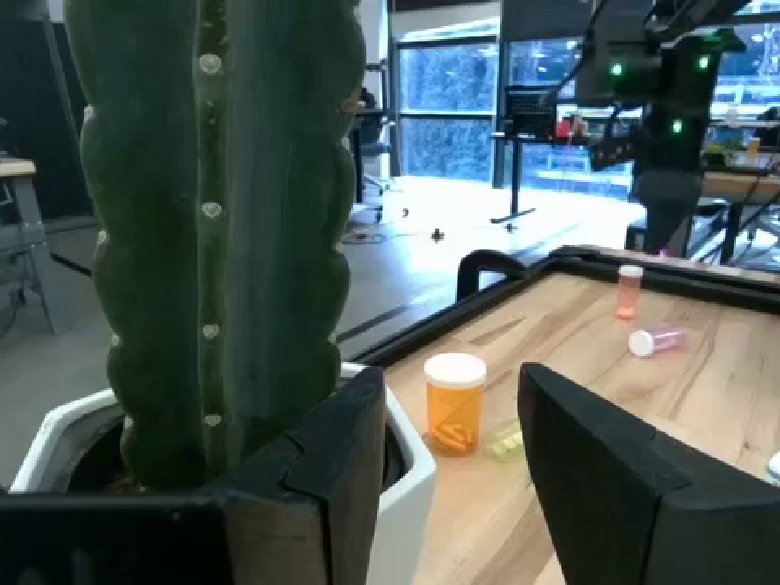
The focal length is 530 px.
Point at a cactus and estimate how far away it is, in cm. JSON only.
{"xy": [226, 213], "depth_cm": 12.2}
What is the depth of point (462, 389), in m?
0.370
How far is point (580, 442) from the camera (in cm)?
7.6
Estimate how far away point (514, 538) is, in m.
0.318
